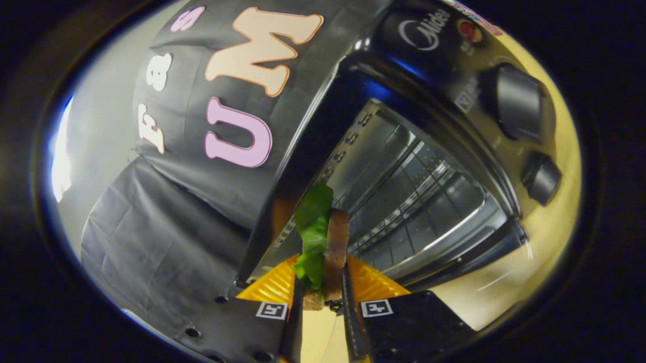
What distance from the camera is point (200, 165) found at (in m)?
0.700

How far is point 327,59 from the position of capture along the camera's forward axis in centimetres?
38.6

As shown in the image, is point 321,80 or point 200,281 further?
point 200,281

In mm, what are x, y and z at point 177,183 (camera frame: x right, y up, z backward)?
(-833, -8, -780)

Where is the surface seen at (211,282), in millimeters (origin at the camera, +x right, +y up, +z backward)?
(-534, -556, -604)

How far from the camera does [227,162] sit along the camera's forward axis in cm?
67.6

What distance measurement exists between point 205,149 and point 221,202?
1.075ft

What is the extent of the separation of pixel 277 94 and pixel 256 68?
0.406 ft

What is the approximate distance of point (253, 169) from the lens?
0.679 m

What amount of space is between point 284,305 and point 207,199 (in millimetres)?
947

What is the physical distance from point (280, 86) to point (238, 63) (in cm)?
17.7

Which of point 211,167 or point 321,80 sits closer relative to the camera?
point 321,80

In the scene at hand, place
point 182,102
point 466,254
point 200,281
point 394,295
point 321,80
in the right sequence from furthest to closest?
point 200,281 → point 182,102 → point 321,80 → point 466,254 → point 394,295

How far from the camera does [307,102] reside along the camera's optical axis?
0.483 meters

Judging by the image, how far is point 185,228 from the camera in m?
0.687

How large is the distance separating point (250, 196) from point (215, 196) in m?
0.211

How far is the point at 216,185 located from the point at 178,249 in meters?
0.447

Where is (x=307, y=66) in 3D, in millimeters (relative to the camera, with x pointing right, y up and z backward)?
(-43, 372, -404)

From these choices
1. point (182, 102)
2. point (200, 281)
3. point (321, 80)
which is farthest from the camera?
point (200, 281)

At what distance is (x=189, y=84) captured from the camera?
440 millimetres

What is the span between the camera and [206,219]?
765 mm

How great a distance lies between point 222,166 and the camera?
690 millimetres

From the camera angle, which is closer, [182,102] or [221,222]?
[182,102]
